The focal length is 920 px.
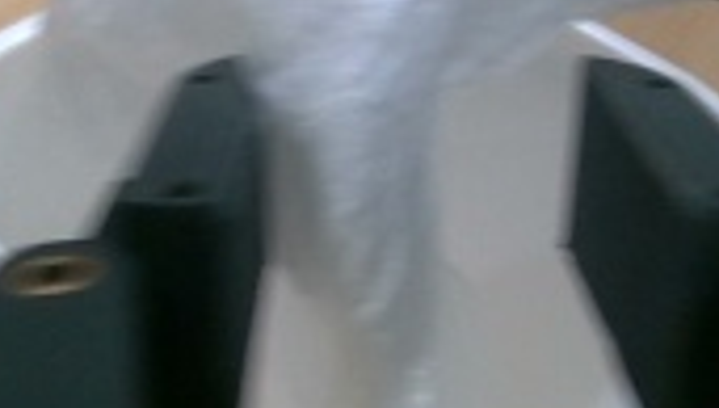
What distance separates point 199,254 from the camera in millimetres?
80

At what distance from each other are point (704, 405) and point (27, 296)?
0.189ft

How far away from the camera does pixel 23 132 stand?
165 millimetres

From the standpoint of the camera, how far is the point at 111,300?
7.3 cm

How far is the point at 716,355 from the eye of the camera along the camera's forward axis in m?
0.08

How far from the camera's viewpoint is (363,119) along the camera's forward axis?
10.0 centimetres

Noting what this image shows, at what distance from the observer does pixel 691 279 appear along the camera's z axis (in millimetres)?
76

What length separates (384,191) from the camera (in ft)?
0.33

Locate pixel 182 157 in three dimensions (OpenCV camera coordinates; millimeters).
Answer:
(-17, -4, 87)

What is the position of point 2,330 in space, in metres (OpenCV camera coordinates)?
(-0.027, 0.009, 0.069)

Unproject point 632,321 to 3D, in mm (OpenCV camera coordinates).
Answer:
(26, 11, 87)

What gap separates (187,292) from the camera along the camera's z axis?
8.1 cm

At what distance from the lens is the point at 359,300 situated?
0.10 metres
